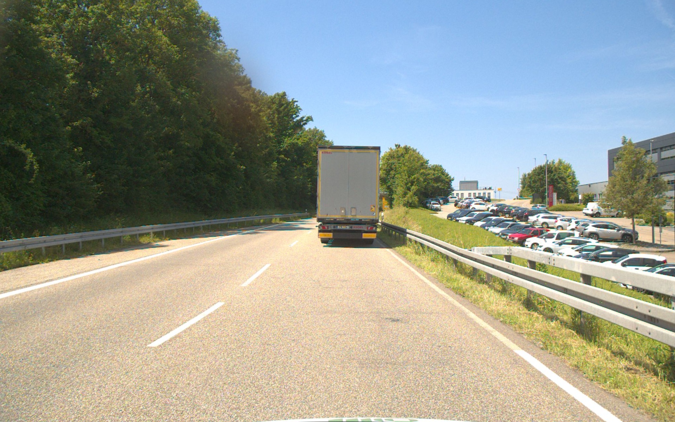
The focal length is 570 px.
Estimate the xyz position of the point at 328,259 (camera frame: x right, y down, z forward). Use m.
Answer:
(-0.45, 1.53, 17.59)

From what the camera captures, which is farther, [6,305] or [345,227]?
[345,227]

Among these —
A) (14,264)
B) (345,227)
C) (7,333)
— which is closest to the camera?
(7,333)

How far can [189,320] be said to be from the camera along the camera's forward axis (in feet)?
25.5

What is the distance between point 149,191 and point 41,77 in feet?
38.8

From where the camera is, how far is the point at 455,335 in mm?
7070

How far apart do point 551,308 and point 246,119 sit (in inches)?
2211

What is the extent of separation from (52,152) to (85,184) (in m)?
4.48

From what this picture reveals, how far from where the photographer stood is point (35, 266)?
54.1ft

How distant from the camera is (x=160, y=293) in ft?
33.8

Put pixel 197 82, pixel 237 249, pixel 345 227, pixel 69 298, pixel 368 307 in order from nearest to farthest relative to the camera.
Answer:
pixel 368 307 < pixel 69 298 < pixel 237 249 < pixel 345 227 < pixel 197 82

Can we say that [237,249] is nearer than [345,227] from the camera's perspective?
Yes

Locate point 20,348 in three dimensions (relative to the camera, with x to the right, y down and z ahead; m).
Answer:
(-3.54, 1.48, 6.24)

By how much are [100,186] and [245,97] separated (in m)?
39.0

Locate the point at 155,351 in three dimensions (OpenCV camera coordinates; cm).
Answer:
(-201, 146, 607)

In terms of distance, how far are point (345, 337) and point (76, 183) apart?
862 inches

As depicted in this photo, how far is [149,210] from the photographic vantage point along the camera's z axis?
3763cm

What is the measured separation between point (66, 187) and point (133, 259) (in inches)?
409

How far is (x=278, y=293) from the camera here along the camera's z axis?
10.5 meters

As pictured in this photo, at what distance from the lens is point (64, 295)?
32.5ft

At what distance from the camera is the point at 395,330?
23.8 feet

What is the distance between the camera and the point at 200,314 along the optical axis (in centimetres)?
824

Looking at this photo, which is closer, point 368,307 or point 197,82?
point 368,307
